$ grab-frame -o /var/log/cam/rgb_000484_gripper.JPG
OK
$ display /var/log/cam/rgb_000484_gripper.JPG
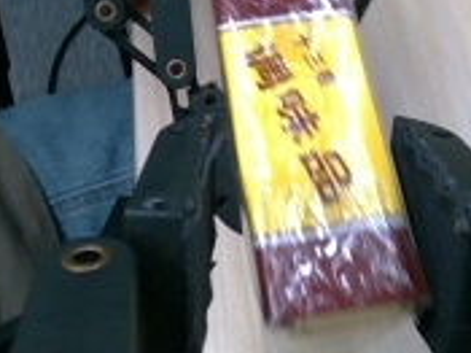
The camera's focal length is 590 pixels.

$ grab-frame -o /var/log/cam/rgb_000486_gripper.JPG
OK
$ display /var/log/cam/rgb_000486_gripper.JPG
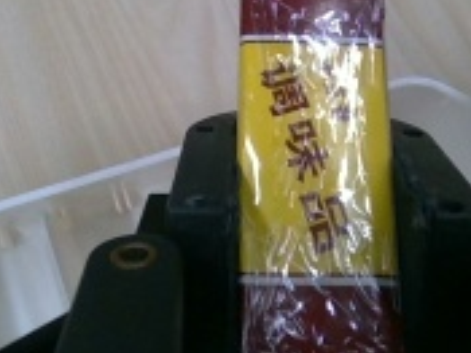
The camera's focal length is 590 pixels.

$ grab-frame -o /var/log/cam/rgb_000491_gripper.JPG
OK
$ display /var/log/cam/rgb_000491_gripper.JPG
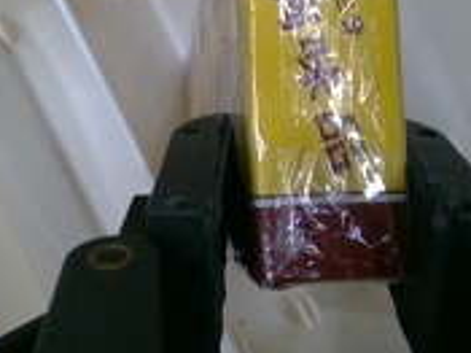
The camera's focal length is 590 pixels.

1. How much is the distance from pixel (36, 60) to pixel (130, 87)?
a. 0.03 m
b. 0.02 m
a.
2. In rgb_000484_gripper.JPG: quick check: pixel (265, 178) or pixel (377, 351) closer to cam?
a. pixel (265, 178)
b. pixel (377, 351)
a.
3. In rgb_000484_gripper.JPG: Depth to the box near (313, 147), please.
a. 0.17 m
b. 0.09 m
b.
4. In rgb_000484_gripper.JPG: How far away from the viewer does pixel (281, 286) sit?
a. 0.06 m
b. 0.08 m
b.
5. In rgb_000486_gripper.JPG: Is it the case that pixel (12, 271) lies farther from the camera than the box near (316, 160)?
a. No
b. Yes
b.
